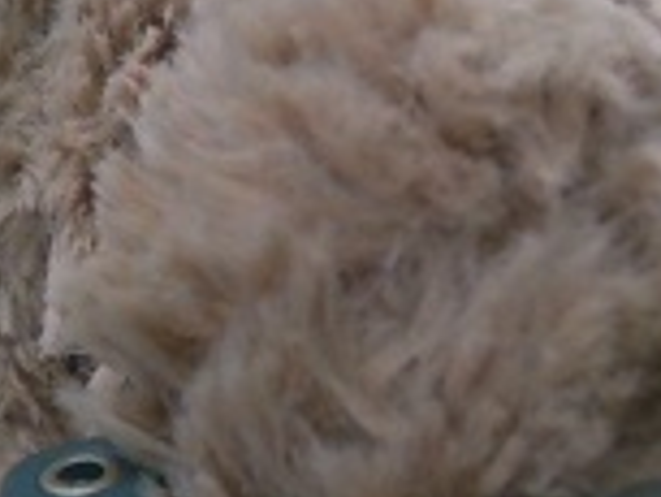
Query: Estimate the camera's range to point (300, 360). A rough figure will do.
Result: Estimated at 3 inches.
Query: Point (183, 101) is how far from the camera? A rough figure will do.
Result: Maybe 3 inches.
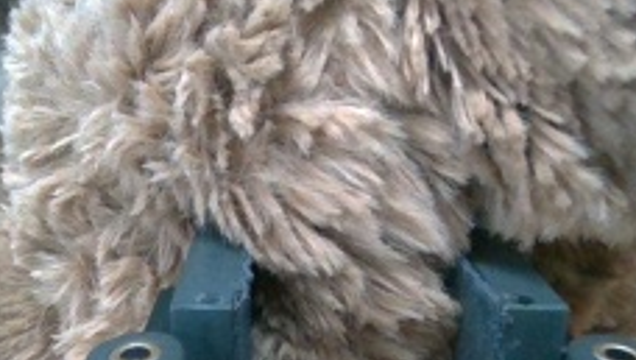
Query: Estimate the camera's range to point (400, 37). A rough figure will do.
Result: Estimated at 3 inches.
Query: Point (20, 104) is how far from the camera? A rough figure will do.
Result: Maybe 4 inches.
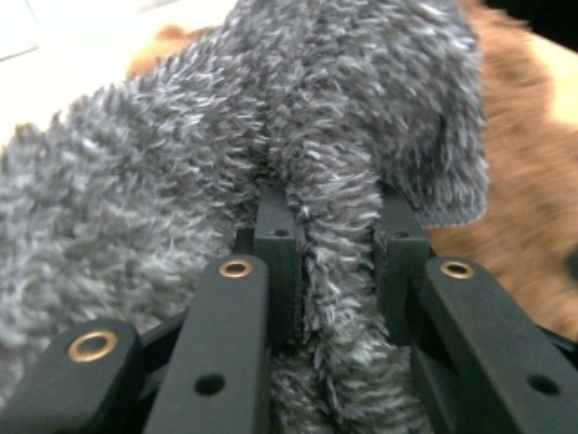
Query: Estimate the camera's range to point (111, 120). A rough figure will do.
Result: Estimated at 4 inches.
Query: Point (168, 160) is how far from the camera? A rough figure will do.
Result: Maybe 4 inches.
